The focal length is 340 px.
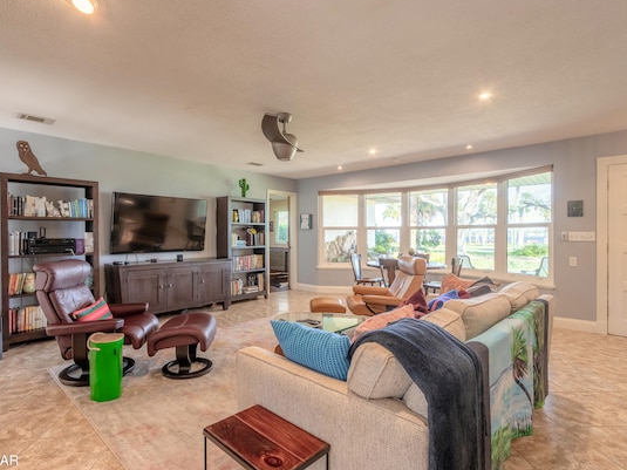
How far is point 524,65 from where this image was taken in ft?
8.10

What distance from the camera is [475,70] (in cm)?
255

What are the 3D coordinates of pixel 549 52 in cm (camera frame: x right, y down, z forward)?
(155, -121, 230)

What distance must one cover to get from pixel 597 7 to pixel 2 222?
5100 millimetres

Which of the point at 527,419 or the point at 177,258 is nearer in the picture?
the point at 527,419

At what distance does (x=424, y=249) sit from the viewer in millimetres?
6351

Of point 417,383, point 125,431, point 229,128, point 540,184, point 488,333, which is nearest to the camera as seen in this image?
point 417,383

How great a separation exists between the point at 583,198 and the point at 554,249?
27.6 inches

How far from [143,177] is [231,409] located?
3.82 meters

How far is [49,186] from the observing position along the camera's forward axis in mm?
4043

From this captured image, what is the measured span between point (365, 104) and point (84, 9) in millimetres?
2206

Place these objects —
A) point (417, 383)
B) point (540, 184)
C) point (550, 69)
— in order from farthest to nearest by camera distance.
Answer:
point (540, 184) > point (550, 69) > point (417, 383)

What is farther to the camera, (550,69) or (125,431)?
(550,69)

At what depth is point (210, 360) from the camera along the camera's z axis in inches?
125

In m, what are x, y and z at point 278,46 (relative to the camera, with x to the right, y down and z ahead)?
(-0.23, -1.21, 2.15)

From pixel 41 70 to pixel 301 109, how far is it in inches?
80.8

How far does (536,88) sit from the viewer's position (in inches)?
113

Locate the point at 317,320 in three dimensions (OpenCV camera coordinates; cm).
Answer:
(3, 85, 338)

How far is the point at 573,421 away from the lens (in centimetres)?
229

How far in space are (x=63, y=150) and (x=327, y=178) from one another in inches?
174

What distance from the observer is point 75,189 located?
4235 millimetres

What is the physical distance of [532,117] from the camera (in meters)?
3.60

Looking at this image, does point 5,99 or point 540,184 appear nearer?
point 5,99
